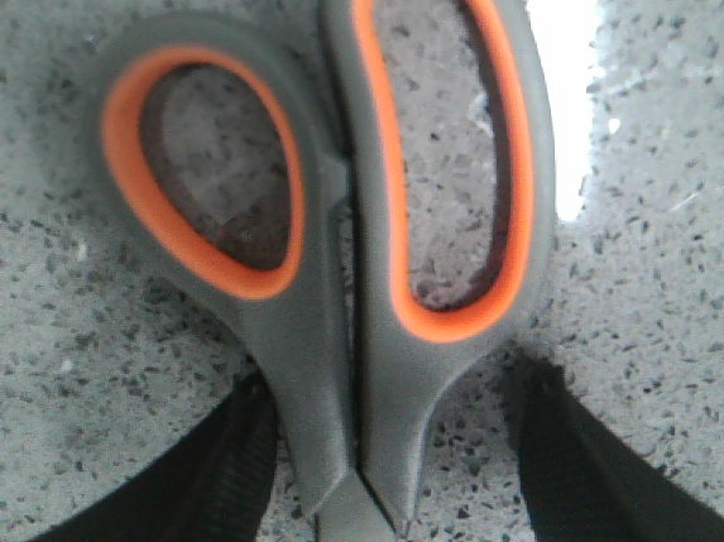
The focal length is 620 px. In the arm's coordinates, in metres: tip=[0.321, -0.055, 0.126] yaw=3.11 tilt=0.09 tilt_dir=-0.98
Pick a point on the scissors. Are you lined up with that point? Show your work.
Scissors: at (355, 415)
Going straight down, the gripper lands at: (403, 420)
Offset right in the image ≈ -0.009 m
Offset up in the image ≈ -0.001 m
Image right, in the arm's axes = (cos(yaw), sin(yaw)) = (cos(3.11), sin(3.11)) = (-1.000, 0.032)
Image up, in the arm's axes = (-sin(yaw), cos(yaw)) = (-0.032, -1.000)
Move = offset right · image right + offset up · image up = -0.009 · (-1.000, 0.032) + (-0.001) · (-0.032, -1.000) = (0.009, 0.001) m
Goal = tip + move = (0.321, -0.055) + (0.009, 0.001) = (0.330, -0.054) m
Distance to move = √(0.009² + 0.001²) = 0.009 m
Lined up (within 0.02 m)? 0.009 < 0.02, so yes
